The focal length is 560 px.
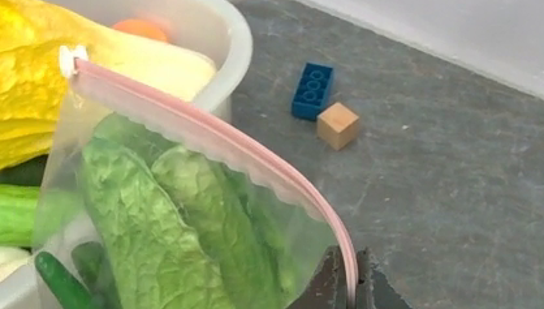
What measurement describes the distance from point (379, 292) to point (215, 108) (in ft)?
1.021

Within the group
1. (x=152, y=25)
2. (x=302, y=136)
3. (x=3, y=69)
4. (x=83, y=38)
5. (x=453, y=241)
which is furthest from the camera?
(x=302, y=136)

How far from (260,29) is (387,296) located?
0.615 metres

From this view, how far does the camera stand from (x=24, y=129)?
406 millimetres

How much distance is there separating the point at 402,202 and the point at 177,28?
0.849 ft

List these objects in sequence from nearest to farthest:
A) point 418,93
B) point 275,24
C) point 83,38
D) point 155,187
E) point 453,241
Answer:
point 155,187 → point 83,38 → point 453,241 → point 418,93 → point 275,24

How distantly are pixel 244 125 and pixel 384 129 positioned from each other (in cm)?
14.6

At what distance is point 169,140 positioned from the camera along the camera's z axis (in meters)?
0.208

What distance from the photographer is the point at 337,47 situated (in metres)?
0.670

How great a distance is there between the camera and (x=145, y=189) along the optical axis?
0.724ft

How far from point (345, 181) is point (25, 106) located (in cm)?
28.0

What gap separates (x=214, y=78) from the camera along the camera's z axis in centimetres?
42.4

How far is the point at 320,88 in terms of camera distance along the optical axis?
59.5cm

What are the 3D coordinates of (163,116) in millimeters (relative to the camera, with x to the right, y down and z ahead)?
(-37, -13, 206)

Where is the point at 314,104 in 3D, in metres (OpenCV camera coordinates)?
(0.045, -0.050, 0.584)

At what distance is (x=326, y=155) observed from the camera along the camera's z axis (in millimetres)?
564

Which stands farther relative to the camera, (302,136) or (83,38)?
(302,136)

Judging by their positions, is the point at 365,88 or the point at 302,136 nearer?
the point at 302,136

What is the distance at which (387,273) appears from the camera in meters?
0.480

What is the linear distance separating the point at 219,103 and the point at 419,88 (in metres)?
0.298

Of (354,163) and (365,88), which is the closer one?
(354,163)

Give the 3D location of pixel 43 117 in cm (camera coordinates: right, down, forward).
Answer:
(-14.9, -2.3, 40.3)

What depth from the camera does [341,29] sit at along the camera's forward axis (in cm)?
69.1
